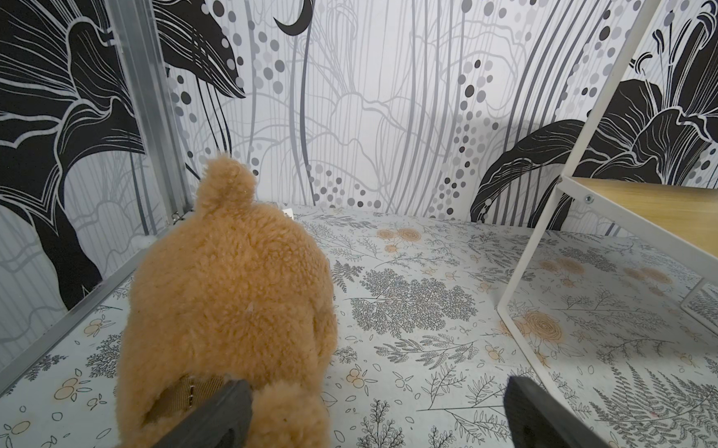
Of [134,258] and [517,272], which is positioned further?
[134,258]

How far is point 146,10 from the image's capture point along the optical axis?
0.388 meters

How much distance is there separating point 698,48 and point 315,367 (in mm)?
673

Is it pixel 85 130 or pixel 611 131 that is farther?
pixel 611 131

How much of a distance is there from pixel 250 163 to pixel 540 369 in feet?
1.599

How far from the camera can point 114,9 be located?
1.205ft

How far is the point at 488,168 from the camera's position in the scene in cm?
48.4

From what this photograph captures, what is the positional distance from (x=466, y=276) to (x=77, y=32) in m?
0.537

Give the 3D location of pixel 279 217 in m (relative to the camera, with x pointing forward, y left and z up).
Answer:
(0.193, 0.054, 0.004)

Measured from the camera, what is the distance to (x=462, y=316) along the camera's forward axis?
318mm

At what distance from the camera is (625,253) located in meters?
0.483

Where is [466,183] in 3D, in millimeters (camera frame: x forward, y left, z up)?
(497, -197, 67)

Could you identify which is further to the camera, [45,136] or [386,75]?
[386,75]

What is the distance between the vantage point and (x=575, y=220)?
1.704 ft

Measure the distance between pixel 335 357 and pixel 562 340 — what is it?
258 millimetres

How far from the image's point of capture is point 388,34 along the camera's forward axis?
402 mm

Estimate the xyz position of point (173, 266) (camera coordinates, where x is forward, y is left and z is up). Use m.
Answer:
(0.156, 0.100, -0.022)

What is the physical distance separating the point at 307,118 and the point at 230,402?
42.5cm

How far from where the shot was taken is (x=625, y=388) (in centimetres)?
25.6

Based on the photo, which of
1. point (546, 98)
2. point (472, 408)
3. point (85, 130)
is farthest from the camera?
point (546, 98)

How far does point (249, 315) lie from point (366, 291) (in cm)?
20.3

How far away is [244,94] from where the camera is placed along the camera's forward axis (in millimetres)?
440

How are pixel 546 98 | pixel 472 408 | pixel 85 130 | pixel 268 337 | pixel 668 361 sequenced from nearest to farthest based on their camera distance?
pixel 268 337, pixel 472 408, pixel 668 361, pixel 85 130, pixel 546 98
